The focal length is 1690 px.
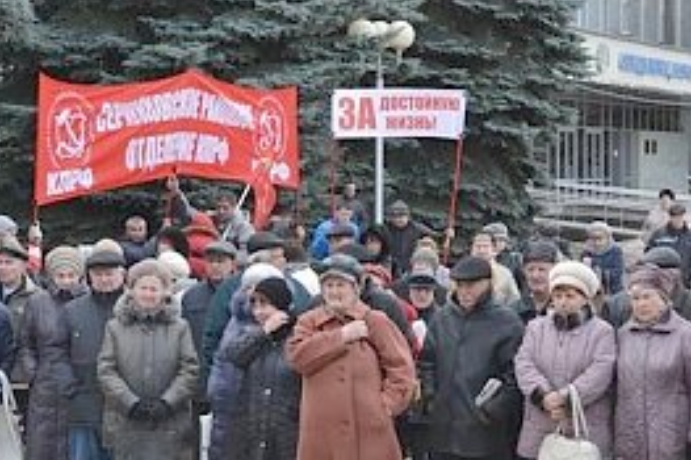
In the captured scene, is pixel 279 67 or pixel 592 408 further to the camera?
pixel 279 67

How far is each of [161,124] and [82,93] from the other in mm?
779

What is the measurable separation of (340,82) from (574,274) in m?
13.9

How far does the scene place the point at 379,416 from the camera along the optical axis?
28.9 ft

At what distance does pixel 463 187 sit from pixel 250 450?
18.2 meters

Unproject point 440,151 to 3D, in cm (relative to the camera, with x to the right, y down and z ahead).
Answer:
(152, -127, 2730)

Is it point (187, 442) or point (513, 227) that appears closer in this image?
point (187, 442)

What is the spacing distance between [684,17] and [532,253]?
59.7 m

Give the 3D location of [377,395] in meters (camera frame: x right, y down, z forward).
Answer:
(0.16, 0.87, 8.87)

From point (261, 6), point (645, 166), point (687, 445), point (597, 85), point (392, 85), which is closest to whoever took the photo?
point (687, 445)

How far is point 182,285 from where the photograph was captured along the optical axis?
11808 millimetres

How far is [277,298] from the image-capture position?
30.6ft

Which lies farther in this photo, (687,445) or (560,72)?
(560,72)

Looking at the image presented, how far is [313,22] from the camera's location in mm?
22402

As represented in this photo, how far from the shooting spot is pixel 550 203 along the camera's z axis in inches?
1818

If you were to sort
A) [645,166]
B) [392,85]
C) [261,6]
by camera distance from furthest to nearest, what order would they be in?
[645,166] > [392,85] > [261,6]

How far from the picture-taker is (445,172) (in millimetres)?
27082

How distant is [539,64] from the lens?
28.7 m

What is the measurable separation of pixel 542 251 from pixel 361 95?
725cm

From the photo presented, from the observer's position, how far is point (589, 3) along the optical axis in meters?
60.0

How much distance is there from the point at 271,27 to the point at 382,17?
2.35 meters

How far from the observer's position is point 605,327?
29.9ft

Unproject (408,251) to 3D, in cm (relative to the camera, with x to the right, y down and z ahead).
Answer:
(68, 23, 1828)
